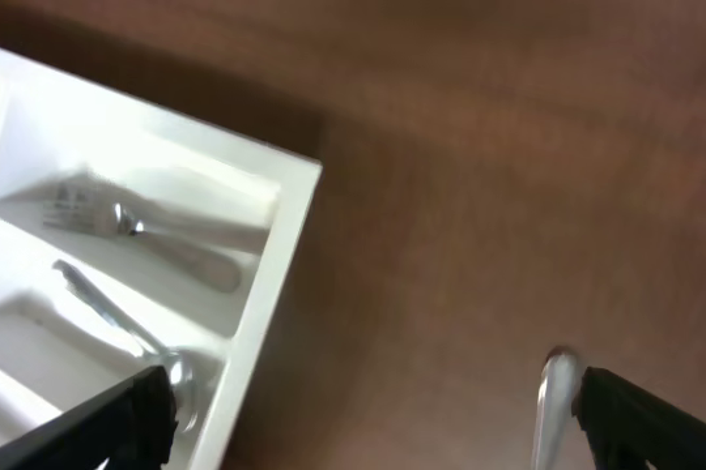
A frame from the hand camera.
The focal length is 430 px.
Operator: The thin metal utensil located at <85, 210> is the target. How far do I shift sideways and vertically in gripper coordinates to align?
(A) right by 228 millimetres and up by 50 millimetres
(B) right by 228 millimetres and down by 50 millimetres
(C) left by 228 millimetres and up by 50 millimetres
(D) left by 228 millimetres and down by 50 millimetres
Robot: (D) left by 228 millimetres and down by 50 millimetres
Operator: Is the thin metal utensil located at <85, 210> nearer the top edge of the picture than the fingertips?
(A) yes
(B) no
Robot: (A) yes
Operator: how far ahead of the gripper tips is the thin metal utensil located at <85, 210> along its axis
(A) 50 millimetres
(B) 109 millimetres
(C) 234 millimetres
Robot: (C) 234 millimetres
